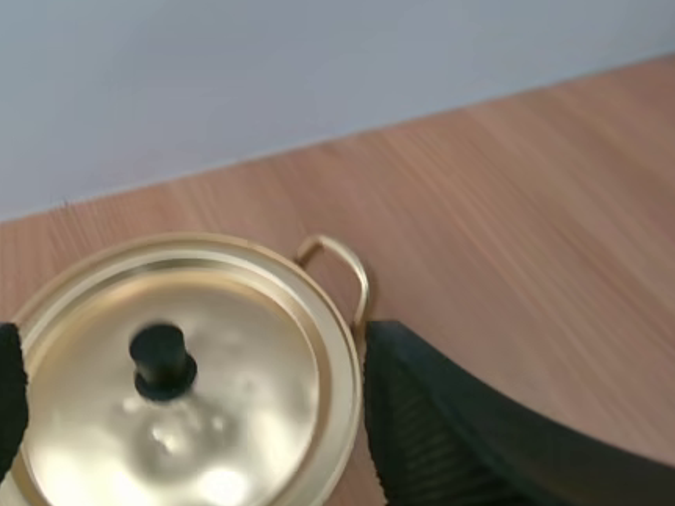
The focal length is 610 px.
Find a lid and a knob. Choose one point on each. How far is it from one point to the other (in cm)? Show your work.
Lid: at (218, 448), depth ~ 24.5 cm
Knob: at (162, 357), depth ~ 24.8 cm
Difference across the image ~ 4.3 cm
Depth difference = 24.8 - 24.5 = 0.3 cm
Straight-line distance = sqrt(difference across the image**2 + depth difference**2) = sqrt(4.3**2 + 0.3**2) = 4.3 cm
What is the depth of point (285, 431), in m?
0.252
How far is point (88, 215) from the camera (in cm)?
45.6
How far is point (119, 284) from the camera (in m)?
0.314
